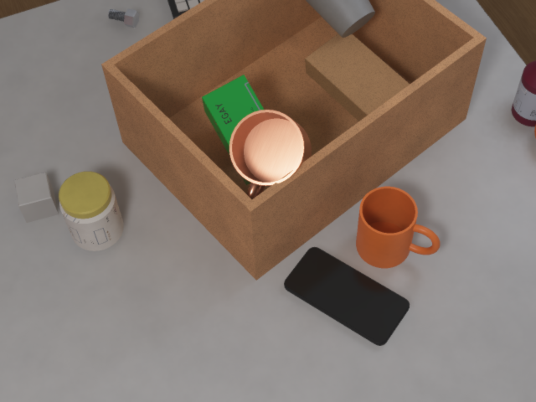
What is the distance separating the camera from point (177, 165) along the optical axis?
116.0 centimetres

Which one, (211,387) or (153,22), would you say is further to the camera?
(153,22)

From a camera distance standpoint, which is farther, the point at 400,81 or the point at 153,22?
the point at 153,22

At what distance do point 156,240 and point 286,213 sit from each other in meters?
0.208

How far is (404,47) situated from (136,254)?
0.487 m

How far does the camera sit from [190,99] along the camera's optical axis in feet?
4.366

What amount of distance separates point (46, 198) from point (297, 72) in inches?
16.63

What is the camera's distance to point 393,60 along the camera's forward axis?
1355mm

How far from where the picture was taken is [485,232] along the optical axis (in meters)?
1.210

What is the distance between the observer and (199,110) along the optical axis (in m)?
1.332

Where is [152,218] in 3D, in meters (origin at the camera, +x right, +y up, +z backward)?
(-0.159, -0.024, -1.236)

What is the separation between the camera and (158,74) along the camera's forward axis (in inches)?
48.86

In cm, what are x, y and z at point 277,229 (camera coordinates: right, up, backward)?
(1.2, -3.5, -111.9)

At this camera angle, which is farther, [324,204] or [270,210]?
[324,204]

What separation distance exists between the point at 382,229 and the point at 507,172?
20.4 cm

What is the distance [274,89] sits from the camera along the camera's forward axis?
4.428 ft

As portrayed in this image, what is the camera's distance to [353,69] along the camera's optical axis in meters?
1.249
